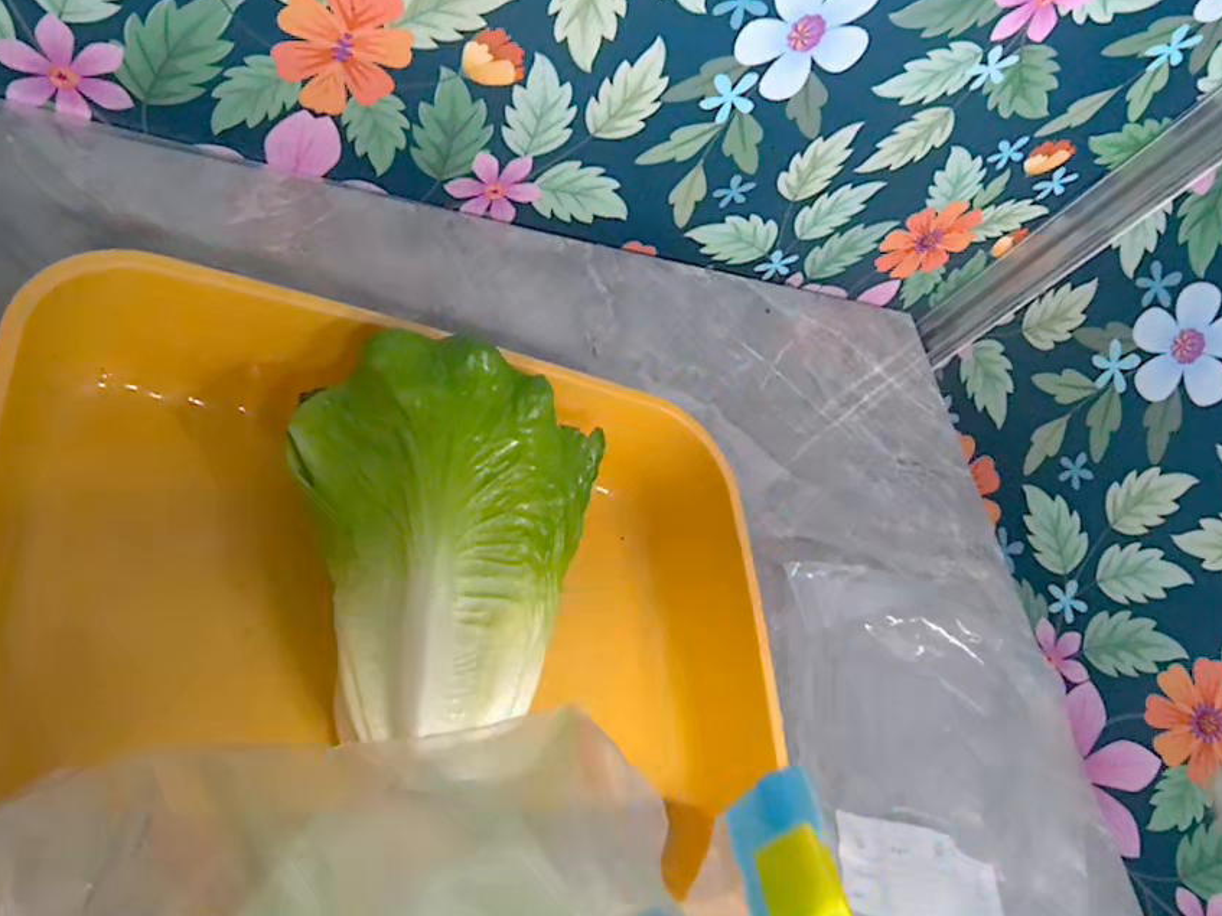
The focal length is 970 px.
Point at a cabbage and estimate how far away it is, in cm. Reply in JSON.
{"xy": [445, 473], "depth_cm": 40.5}
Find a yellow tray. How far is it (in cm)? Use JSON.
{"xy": [136, 595], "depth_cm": 40.3}
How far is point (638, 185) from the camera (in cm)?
65.1
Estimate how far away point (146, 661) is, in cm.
39.5
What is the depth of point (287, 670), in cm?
42.5
